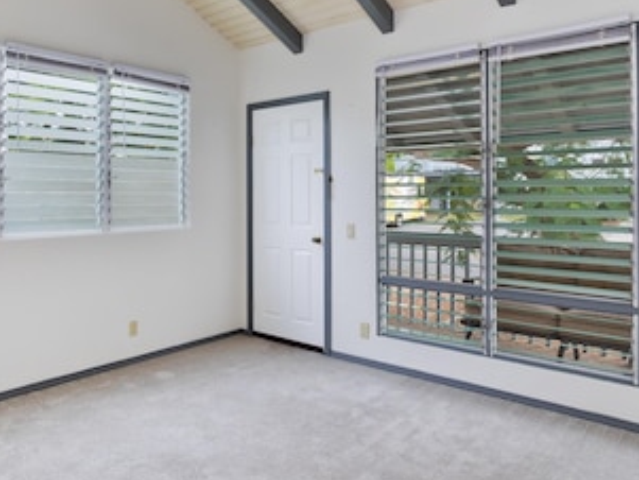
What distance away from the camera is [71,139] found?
3.70 meters

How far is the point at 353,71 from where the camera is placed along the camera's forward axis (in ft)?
14.4

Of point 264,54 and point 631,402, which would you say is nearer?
point 631,402

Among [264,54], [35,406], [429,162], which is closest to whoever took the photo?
[35,406]

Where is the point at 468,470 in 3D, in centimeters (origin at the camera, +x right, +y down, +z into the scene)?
(67, 107, 294)

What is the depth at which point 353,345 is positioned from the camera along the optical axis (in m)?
4.57

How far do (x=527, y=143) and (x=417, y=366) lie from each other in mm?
1677

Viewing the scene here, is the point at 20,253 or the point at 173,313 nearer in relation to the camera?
the point at 20,253

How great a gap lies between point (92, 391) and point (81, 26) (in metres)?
2.45

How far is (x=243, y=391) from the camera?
12.5 feet

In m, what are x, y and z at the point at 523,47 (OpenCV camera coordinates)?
(1.22, -1.19, 3.68)

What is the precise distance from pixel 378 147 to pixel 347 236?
725 millimetres

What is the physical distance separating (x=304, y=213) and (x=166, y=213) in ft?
3.69

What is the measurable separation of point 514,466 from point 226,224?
292 centimetres

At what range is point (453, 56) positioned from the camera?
3912mm

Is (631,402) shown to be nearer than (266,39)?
Yes

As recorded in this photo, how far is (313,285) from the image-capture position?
4792 millimetres

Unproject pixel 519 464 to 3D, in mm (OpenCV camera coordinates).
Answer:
(927, 1060, 3030)

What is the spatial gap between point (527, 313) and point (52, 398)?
3.00 meters

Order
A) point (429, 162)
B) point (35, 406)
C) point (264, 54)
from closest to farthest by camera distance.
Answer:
1. point (35, 406)
2. point (429, 162)
3. point (264, 54)

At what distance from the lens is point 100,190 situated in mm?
3937

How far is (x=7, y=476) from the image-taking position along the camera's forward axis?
8.49ft

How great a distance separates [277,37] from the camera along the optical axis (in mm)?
4505
